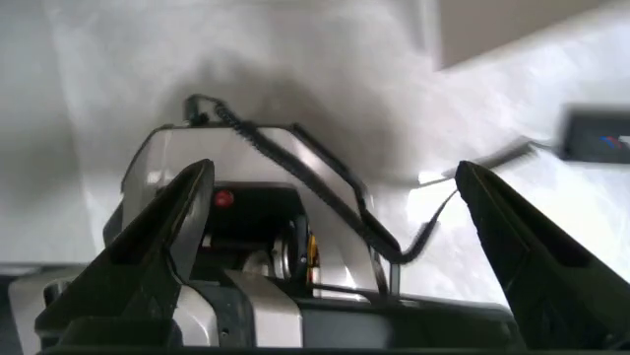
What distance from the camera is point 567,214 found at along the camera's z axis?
0.662 m

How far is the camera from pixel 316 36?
0.688 meters

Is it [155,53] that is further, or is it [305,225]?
[155,53]

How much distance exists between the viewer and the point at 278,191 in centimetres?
51.1

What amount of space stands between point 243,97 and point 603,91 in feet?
2.370

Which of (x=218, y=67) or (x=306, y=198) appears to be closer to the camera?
(x=306, y=198)

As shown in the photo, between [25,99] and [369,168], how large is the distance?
2.644 ft

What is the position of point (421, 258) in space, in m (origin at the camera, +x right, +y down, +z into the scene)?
(0.250, 0.190, 0.741)

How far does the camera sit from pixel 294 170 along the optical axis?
1.587 feet

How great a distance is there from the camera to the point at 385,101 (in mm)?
690

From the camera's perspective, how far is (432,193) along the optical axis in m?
0.713

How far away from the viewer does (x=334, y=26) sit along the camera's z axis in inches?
26.63

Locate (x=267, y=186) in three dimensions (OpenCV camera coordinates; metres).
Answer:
(-0.072, 0.017, 0.509)

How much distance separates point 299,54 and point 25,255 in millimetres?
802

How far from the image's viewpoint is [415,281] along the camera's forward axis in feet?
2.486

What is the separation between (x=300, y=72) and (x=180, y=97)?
0.994 ft

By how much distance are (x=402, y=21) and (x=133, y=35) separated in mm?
614

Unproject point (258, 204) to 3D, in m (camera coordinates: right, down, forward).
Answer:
(-0.089, 0.046, 0.527)

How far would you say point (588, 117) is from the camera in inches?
23.90

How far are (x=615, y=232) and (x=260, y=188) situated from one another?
72.5 cm
